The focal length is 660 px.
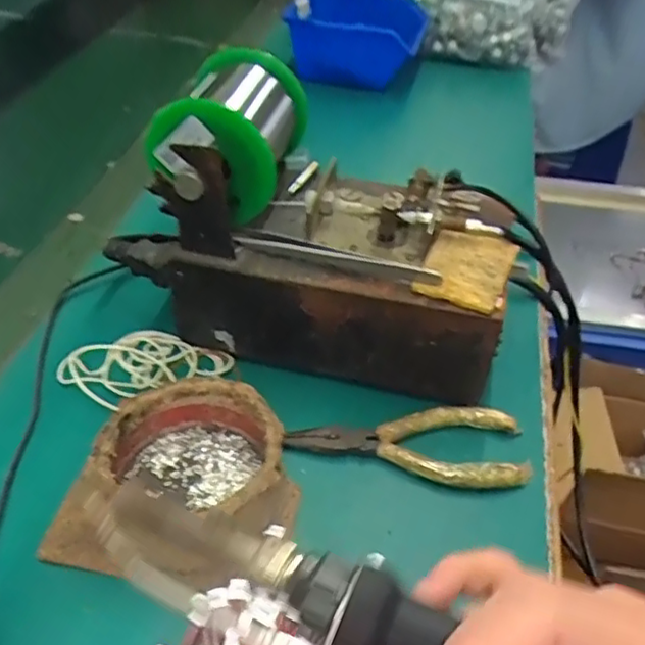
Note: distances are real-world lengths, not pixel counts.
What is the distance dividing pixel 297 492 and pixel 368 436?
4.9cm

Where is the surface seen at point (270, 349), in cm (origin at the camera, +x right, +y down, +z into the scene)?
(-3.0, 1.6, 37.6)

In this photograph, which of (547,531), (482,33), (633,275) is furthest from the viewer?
(633,275)

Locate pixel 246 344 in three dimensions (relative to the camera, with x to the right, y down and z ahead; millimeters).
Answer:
(-44, 13, 377)

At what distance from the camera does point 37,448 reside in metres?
0.336

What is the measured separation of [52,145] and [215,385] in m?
0.698

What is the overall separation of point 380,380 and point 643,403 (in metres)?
0.703

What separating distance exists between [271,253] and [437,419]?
0.414ft

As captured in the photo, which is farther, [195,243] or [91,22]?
[91,22]

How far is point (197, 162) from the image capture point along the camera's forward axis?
1.024 ft

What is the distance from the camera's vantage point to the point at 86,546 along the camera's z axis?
0.968 feet

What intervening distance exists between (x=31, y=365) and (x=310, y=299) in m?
0.169

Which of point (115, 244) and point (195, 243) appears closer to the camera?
point (195, 243)

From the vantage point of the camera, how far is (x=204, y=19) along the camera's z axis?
2.939 ft

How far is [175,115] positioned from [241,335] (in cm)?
12.2

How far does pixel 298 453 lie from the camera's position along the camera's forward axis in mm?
338

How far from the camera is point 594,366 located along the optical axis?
88.8 centimetres

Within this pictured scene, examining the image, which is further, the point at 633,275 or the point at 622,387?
the point at 633,275

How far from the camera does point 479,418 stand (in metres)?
0.354

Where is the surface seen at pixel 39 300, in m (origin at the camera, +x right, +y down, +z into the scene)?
(-0.183, -0.014, 0.420)

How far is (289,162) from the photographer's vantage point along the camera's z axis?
0.416m

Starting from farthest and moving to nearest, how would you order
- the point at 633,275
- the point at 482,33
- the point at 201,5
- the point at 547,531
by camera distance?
the point at 633,275 → the point at 201,5 → the point at 482,33 → the point at 547,531

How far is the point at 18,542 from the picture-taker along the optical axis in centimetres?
29.3
